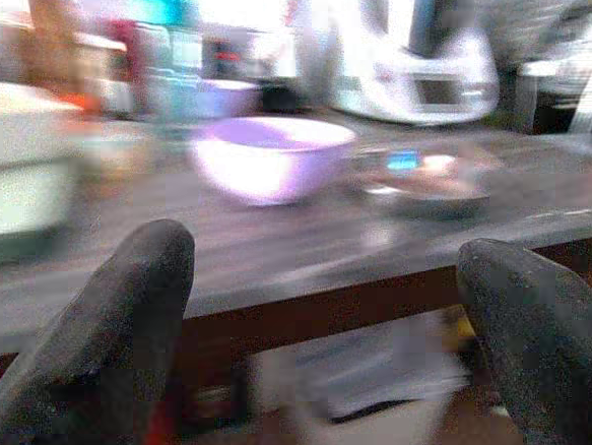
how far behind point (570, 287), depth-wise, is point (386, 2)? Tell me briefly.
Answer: Around 695 mm deeper.
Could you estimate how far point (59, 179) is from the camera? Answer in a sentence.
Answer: The camera is 382 mm from point (59, 179).
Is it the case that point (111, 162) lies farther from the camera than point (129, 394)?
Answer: Yes.
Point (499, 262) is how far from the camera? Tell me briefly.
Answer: Around 85 mm.
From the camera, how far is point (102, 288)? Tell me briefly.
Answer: Close to 70 mm.
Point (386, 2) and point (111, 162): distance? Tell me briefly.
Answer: Best guess: 607 mm.
